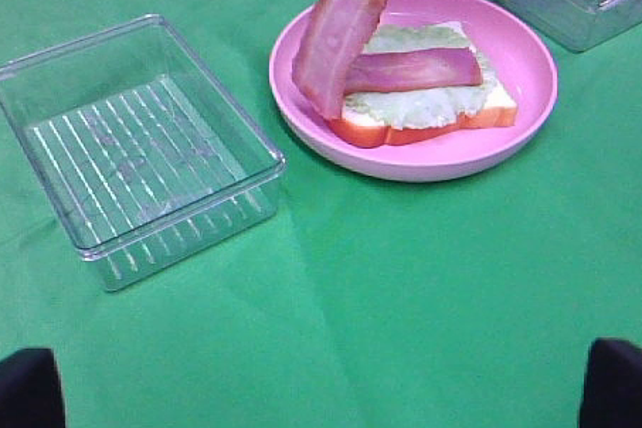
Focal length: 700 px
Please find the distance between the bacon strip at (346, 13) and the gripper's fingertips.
Approx. 13.8 inches.
